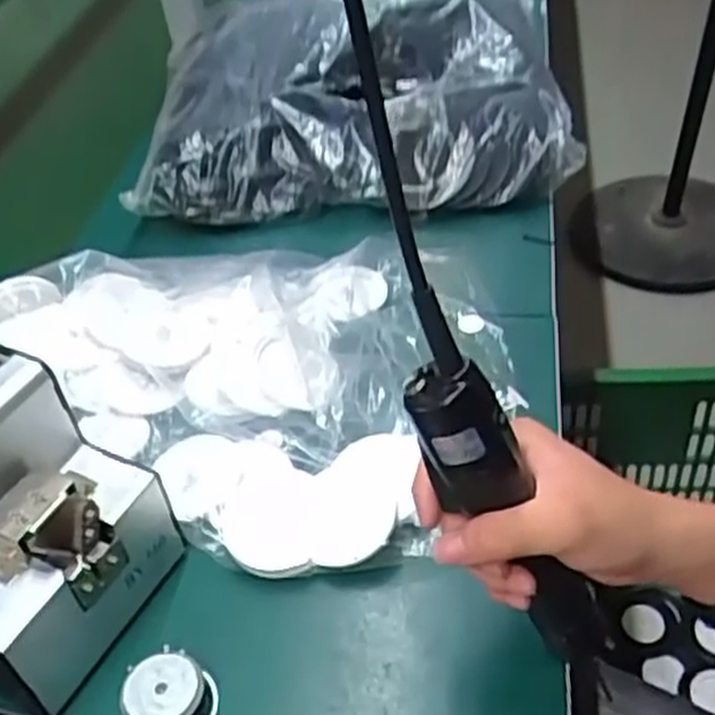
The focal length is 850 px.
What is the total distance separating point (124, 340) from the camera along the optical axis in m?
0.652

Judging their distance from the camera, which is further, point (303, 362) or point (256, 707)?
point (303, 362)

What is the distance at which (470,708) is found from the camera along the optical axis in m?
0.455

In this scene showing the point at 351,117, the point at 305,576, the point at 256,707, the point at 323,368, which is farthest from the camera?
the point at 351,117

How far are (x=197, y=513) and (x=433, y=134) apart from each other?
1.411 feet

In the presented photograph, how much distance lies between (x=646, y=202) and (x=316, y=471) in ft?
5.727

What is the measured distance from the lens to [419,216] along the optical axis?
0.796 m

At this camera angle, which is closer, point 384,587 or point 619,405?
point 384,587

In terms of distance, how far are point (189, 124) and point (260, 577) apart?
18.25 inches

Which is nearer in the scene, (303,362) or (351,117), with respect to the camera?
(303,362)

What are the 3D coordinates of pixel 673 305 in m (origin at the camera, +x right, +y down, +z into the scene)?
(0.756, -0.125, 2.022)

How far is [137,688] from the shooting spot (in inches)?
17.69

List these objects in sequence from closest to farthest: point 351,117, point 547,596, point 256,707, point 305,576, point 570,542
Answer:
point 570,542 → point 547,596 → point 256,707 → point 305,576 → point 351,117

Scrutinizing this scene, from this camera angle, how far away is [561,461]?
0.411 metres

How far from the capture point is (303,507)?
1.737 feet

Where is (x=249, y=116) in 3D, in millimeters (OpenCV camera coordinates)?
(-103, -231, 818)

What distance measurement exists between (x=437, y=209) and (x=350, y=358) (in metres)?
0.256

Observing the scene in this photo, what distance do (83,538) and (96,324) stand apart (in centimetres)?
24.3

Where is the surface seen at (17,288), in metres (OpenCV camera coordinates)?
(-0.257, -0.052, 0.648)

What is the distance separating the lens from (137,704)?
1.453ft

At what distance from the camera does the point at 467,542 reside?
385mm

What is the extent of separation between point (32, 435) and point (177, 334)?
18.9 cm

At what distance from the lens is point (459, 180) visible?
800mm
